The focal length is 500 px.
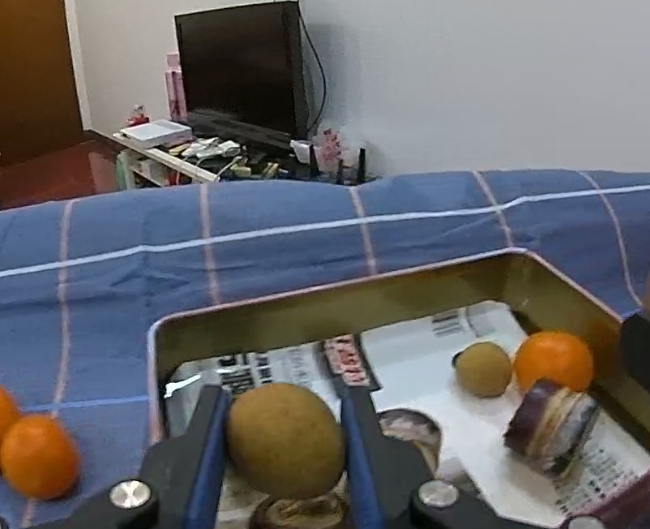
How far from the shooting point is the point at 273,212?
28.7 cm

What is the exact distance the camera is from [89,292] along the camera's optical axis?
25.9 cm

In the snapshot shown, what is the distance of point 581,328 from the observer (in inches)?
8.82

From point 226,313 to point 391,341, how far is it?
8.9cm

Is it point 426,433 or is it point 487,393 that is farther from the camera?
point 487,393

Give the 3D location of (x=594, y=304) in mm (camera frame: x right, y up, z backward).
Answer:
(128, -18, -210)

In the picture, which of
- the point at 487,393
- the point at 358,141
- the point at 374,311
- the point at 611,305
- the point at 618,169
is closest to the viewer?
the point at 487,393

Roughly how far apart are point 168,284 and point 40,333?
0.082 meters

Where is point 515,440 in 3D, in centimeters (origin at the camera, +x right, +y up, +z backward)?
(7.7, -6.9, -18.0)

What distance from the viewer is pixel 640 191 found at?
317 millimetres

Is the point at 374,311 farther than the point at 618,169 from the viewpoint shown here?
No

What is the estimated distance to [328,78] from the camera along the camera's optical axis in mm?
1537

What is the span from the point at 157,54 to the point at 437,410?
273.6 cm

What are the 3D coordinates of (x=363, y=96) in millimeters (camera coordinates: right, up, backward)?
(122, 510, -1449)

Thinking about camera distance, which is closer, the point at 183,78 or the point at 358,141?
the point at 358,141

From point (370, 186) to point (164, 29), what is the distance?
2480mm

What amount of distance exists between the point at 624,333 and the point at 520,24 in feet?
3.628

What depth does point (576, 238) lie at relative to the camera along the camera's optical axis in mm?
296

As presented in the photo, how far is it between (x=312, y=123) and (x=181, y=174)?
0.494 metres

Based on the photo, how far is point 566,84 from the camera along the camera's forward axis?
3.146 ft

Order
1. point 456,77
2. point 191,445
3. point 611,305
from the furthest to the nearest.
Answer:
point 456,77, point 611,305, point 191,445

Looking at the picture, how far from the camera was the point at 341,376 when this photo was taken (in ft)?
0.786

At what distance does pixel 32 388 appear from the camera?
0.227 metres
